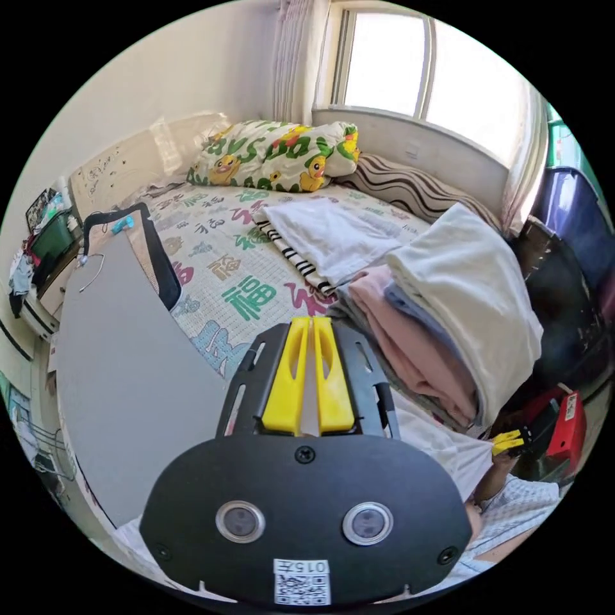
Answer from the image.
**I need to know: is the spot at pixel (198, 292) nearer the camera than the spot at pixel (163, 237) is?**
Yes.

**From this vantage point, how far off is the spot at pixel (179, 380)? Reply in plain English.**
The spot at pixel (179, 380) sits about 10.6 inches away.

**Need depth of the spot at pixel (425, 381) from the camera. Reply in plain English.**
11.1 inches, roughly.

**distance from camera to the spot at pixel (447, 305)? Reply in plain English.**
It's about 8.6 inches away.

**Range to the spot at pixel (461, 306)? Reply in plain English.**
8.3 inches from the camera.

**Distance from the spot at pixel (179, 380) to the spot at pixel (421, 334)? Reply in plain English.**
Around 17.4 inches, point to point.

**What's the distance from my viewpoint to the spot at pixel (421, 334)? Reply in plain English.**
10.7 inches or so.

